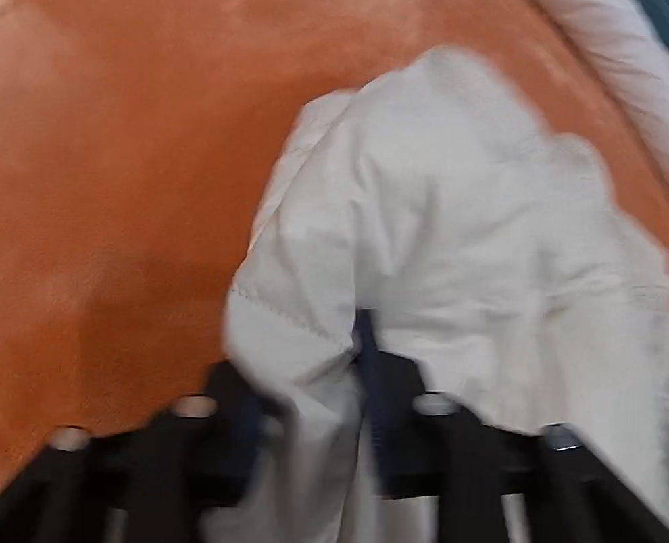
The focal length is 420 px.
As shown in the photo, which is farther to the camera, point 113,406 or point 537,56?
point 537,56

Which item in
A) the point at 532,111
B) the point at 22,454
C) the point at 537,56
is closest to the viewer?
the point at 22,454

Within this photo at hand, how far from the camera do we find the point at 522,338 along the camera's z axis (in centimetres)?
17.8

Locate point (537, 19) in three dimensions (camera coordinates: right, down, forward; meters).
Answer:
(0.402, -0.472, 0.631)

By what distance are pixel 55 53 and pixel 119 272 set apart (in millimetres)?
110

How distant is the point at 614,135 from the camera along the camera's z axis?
1.948 feet

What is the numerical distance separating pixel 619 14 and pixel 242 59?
2.874 feet

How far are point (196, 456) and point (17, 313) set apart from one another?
0.090 m

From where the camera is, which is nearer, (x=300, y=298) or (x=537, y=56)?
(x=300, y=298)

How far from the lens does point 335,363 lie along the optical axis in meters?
0.109

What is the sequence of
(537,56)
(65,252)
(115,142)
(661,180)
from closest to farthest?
(65,252) < (115,142) < (537,56) < (661,180)

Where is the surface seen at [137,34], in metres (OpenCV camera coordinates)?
(-0.098, -0.116, 0.166)

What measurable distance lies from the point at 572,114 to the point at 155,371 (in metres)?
0.579

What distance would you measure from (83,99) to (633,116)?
0.991 meters

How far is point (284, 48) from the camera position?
0.216 m

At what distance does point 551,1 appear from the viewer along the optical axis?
0.656m

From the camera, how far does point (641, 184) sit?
1.946 feet

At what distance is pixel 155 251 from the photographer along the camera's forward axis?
14.3cm

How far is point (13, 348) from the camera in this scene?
4.14 inches

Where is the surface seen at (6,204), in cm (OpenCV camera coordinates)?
(-11.8, -2.0, 11.5)

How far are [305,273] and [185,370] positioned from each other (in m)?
0.060

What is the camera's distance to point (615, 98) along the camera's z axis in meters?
0.712

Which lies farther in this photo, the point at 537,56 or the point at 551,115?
the point at 537,56
